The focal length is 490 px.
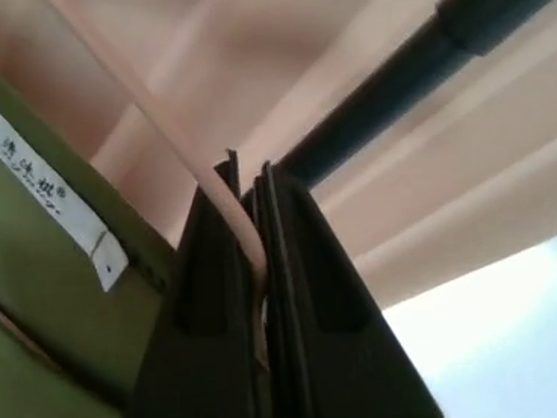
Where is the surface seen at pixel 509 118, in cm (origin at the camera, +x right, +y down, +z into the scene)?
(29.1, -11.6, 67.1)

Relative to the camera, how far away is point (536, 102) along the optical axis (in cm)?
64.6

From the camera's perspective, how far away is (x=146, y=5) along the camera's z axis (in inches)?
15.40

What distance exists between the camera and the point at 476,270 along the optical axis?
935 mm

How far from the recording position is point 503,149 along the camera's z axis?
28.36 inches

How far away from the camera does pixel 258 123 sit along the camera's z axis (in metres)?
0.598

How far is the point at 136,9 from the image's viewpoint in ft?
1.290

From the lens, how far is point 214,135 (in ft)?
1.967

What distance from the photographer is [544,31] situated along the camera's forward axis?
559 mm

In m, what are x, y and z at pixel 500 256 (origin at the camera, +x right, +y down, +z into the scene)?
(0.389, 0.084, 0.937)

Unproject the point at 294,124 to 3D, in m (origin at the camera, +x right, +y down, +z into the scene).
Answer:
(0.018, -0.105, 0.625)

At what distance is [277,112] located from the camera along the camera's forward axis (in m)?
0.590
